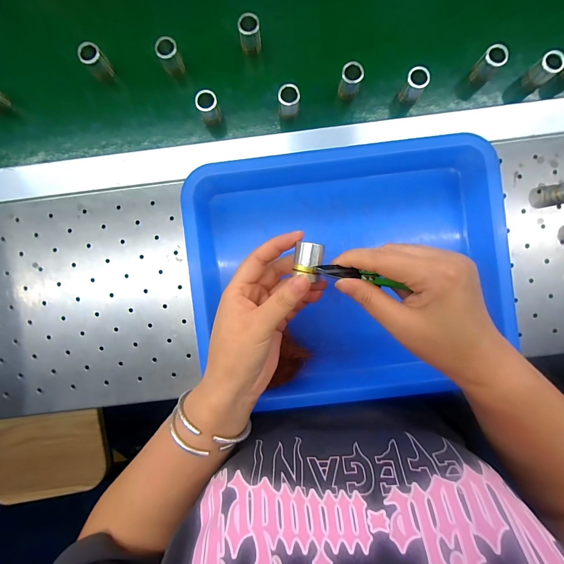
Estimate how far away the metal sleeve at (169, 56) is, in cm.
32.3
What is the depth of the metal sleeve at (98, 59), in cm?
32.7
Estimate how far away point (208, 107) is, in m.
0.308
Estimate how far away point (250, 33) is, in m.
0.311
